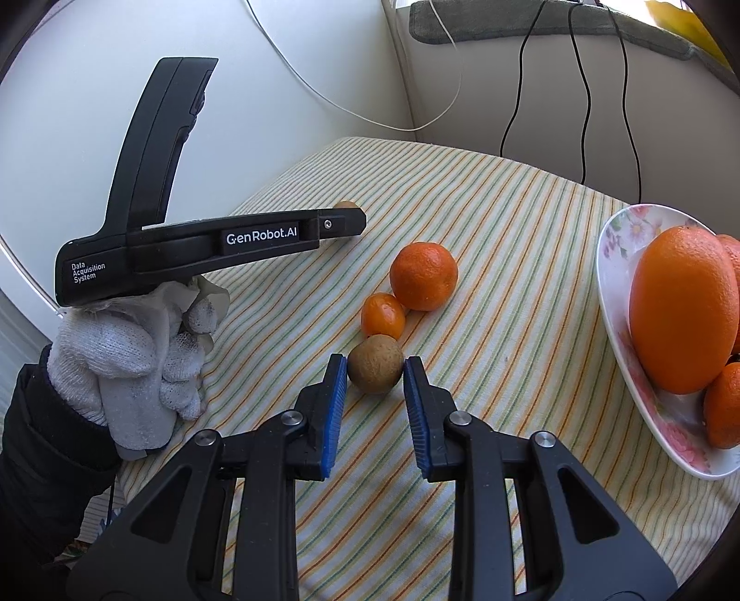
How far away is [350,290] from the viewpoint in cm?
17.9

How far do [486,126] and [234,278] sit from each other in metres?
0.393

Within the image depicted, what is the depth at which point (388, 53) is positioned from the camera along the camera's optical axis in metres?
0.349

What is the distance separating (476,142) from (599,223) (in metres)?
0.292

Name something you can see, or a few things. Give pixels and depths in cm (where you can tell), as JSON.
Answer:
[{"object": "mandarin", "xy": [423, 276], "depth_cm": 13.6}, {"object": "big orange", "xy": [684, 315]}]

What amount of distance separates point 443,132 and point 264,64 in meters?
0.305

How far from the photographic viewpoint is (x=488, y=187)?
0.680ft

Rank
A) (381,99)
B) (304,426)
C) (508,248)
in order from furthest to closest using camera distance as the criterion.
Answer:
(381,99) > (508,248) > (304,426)

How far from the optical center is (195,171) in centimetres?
25.4

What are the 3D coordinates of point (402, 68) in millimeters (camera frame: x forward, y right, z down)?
(378, 52, -388)

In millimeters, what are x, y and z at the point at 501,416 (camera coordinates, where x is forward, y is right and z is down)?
(109, 58, 55)

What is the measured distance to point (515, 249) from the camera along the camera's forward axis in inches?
6.46

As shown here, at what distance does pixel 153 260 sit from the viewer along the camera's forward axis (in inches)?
2.99

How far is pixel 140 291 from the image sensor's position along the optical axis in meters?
0.085

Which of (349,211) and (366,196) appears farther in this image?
(366,196)

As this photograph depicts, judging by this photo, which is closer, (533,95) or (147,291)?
(147,291)

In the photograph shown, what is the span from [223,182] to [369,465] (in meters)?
0.324

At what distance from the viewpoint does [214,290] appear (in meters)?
0.131
